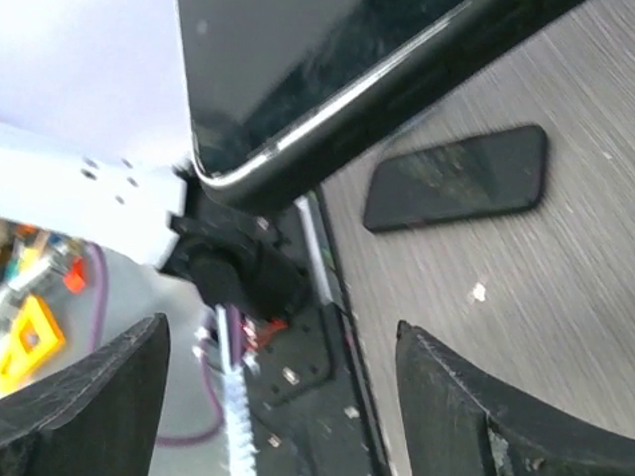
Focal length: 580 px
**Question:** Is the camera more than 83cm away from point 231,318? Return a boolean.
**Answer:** False

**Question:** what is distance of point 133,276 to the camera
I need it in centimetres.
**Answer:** Around 72cm

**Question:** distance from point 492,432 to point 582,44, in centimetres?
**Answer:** Around 47cm

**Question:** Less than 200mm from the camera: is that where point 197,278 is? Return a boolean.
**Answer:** False

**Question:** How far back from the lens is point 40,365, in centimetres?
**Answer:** Around 75cm

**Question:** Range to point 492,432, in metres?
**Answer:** Around 0.08m

